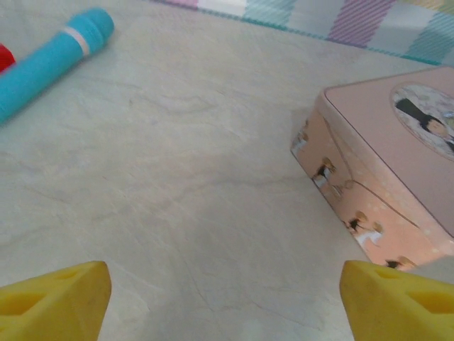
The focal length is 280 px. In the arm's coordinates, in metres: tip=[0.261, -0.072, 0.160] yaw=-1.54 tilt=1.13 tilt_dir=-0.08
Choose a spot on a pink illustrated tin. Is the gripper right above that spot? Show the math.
Pink illustrated tin: at (383, 177)
Where the gripper would land: (181, 337)
Error right in the image ≈ 0.151 m
Error up in the image ≈ 0.109 m
Image right, in the arm's axes = (cos(yaw), sin(yaw)) = (cos(-1.54), sin(-1.54)) = (0.031, -1.000)
Image up, in the arm's axes = (-sin(yaw), cos(yaw)) = (1.000, 0.031)
Move = error right × image right + error up × image up = 0.151 × (0.031, -1.000) + 0.109 × (1.000, 0.031) = (0.114, -0.148) m
Goal = tip + move = (0.261, -0.072) + (0.114, -0.148) = (0.375, -0.220) m
Length of the move = √(0.114² + (-0.148)²) = 0.187 m
Lined up (within 0.02 m)? 0.187 ≥ 0.02, so no
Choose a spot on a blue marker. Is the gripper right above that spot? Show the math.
Blue marker: at (50, 60)
Where the gripper would land: (181, 337)
Error right in the image ≈ -0.169 m
Error up in the image ≈ 0.254 m
Image right, in the arm's axes = (cos(yaw), sin(yaw)) = (cos(-1.54), sin(-1.54)) = (0.031, -1.000)
Image up, in the arm's axes = (-sin(yaw), cos(yaw)) = (1.000, 0.031)
Move = error right × image right + error up × image up = -0.169 × (0.031, -1.000) + 0.254 × (1.000, 0.031) = (0.249, 0.177) m
Goal = tip + move = (0.261, -0.072) + (0.249, 0.177) = (0.510, 0.105) m
Length of the move = √(0.249² + 0.177²) = 0.305 m
Lined up (within 0.02 m)? 0.305 ≥ 0.02, so no
